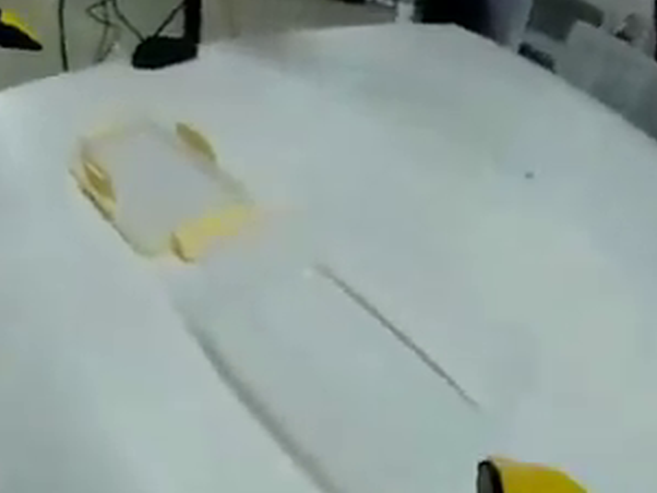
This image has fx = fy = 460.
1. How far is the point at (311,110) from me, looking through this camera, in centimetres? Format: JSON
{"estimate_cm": 53}
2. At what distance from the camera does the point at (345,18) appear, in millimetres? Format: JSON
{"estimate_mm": 3758}
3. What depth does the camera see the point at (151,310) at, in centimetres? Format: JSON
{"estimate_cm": 28}
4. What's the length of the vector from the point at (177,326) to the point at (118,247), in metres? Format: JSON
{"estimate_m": 0.09}
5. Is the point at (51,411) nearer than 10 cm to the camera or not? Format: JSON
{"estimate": false}
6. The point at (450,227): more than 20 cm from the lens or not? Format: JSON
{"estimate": true}
